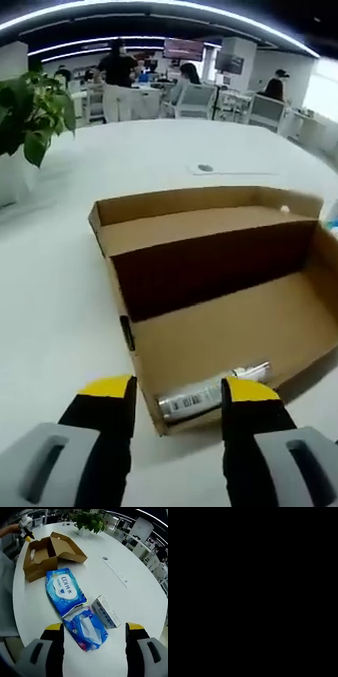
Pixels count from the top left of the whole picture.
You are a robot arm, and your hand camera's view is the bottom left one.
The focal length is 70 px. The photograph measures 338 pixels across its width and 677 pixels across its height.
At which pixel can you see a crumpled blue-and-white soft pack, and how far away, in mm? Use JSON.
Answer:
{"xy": [86, 628], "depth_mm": 181}

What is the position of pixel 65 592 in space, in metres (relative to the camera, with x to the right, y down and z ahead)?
(-0.065, 0.000, 0.245)

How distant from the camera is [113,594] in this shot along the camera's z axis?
1.063 ft

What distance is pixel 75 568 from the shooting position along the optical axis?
359 millimetres

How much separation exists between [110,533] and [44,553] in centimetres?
491.4

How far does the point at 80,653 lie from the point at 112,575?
15.84 inches

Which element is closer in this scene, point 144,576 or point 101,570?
point 101,570

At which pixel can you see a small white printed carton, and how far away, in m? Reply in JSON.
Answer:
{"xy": [106, 612], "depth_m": 0.213}

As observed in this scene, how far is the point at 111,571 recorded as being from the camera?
0.400 meters

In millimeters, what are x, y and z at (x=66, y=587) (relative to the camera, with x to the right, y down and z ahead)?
(-63, -19, 256)

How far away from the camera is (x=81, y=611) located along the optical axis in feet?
0.732

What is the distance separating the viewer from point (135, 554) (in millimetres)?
2128

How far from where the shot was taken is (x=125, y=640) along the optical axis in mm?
223

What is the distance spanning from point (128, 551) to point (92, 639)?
36.51 inches

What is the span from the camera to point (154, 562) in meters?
1.364

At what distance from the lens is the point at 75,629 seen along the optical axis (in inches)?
7.29

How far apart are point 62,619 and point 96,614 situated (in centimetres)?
12.8

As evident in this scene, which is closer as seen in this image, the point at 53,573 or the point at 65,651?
the point at 65,651

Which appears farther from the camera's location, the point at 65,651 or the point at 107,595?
the point at 107,595
